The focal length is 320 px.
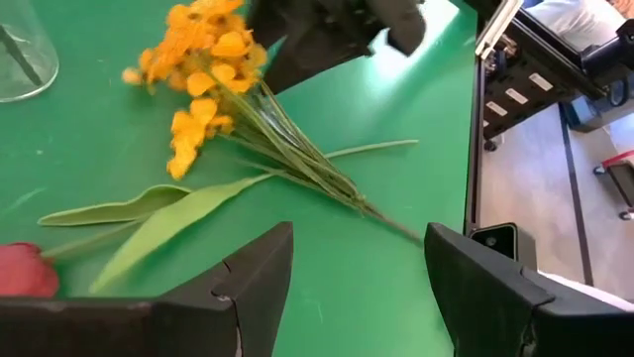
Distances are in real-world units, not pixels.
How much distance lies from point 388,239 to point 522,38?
1.433 feet

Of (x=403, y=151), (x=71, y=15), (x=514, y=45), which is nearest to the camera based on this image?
(x=71, y=15)

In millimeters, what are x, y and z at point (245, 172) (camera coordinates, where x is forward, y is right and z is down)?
(238, -55, -7)

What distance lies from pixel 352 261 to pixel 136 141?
17.9 cm

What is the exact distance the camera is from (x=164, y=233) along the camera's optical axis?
0.177m

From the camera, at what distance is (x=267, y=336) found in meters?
0.085

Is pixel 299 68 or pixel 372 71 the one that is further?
pixel 372 71

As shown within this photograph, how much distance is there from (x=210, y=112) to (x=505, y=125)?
610 millimetres

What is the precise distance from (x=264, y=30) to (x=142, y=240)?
18.0 cm

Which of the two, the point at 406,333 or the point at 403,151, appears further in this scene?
the point at 403,151

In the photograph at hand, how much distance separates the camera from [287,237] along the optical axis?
100 mm

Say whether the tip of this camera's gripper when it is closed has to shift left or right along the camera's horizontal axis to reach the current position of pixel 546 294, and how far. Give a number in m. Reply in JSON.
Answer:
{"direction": "right", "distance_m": 0.032}

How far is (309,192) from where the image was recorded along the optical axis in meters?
0.254

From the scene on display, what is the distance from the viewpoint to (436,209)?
30.0cm

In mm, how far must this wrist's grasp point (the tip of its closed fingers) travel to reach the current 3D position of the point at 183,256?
133

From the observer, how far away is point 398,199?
0.287 meters

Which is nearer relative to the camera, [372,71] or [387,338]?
[387,338]

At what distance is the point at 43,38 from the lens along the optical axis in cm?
21.6

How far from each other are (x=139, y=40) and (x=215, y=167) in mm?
122

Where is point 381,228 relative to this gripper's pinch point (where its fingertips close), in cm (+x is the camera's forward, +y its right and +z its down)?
(15.9, 4.2, 2.0)

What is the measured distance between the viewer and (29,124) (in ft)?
0.637

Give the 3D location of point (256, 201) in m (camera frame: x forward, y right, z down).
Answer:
(0.233, -0.046, 0.014)

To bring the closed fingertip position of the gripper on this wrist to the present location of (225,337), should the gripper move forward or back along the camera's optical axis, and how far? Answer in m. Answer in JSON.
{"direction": "back", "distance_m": 0.048}

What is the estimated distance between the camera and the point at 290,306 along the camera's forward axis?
0.220m

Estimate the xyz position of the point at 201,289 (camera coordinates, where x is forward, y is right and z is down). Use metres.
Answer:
(0.065, -0.024, 0.022)

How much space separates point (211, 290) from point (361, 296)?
197mm

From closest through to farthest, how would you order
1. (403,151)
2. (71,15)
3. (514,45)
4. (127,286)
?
(127,286)
(71,15)
(403,151)
(514,45)
